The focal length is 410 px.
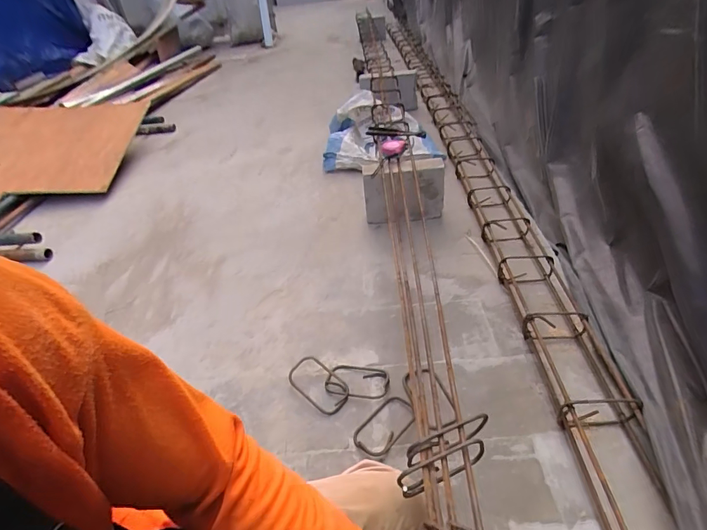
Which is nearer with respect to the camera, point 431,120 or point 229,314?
point 229,314

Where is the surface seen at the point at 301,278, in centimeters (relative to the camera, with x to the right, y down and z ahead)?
(-15.6, 4.1, 122.0)

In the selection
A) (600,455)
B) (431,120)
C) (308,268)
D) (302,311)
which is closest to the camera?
(600,455)

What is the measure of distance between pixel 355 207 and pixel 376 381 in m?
0.809

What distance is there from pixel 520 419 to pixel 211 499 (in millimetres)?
715

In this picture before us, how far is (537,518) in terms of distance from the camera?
71.6cm

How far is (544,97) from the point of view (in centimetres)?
180.6

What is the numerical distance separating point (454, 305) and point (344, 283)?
31.5cm

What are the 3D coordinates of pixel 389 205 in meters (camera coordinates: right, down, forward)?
(0.121, -0.200, 1.378)

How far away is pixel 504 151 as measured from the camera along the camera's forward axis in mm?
2165

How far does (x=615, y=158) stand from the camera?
1201 mm

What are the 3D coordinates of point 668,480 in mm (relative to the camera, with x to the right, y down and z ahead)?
(524, 360, 682)

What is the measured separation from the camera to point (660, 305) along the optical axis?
0.967 m

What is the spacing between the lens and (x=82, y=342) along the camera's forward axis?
0.218 meters

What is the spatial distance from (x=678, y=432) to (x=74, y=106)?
9.498ft

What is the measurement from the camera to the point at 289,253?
1315 mm

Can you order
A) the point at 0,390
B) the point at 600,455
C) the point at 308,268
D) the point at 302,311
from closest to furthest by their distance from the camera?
1. the point at 0,390
2. the point at 600,455
3. the point at 302,311
4. the point at 308,268

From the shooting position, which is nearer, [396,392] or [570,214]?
[396,392]

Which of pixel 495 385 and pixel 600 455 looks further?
pixel 495 385

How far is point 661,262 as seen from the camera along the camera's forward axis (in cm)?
97.5

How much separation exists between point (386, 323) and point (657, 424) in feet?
1.930

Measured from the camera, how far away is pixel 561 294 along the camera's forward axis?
113.0cm

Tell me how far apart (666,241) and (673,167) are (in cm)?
16.7
